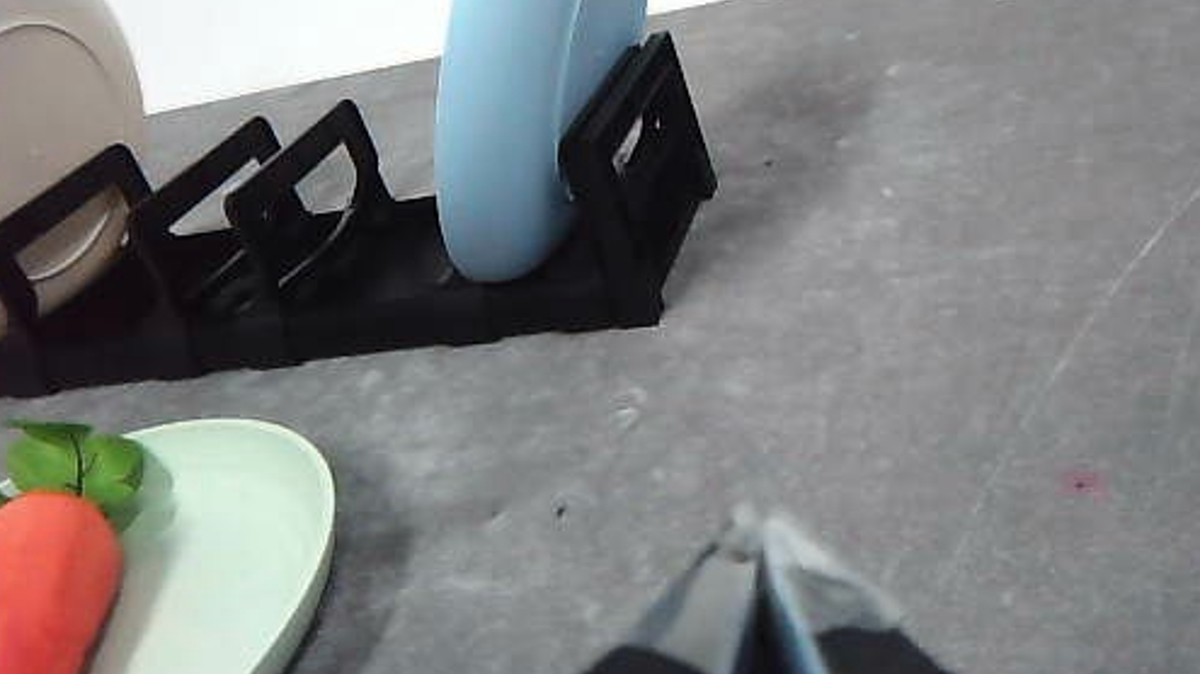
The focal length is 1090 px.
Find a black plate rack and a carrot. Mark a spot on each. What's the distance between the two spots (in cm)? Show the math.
Black plate rack: at (289, 287), depth ≈ 48.3 cm
Carrot: at (47, 561), depth ≈ 33.3 cm
Offset in the image plane ≈ 9.0 cm
Depth offset = 48.3 - 33.3 = 15.0 cm
Total distance = sqrt(offset in the image plane^2 + depth offset^2) = sqrt(9.0^2 + 15.0^2) = 17.5 cm
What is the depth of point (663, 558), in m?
0.314
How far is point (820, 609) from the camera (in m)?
0.104
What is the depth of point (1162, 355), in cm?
33.5
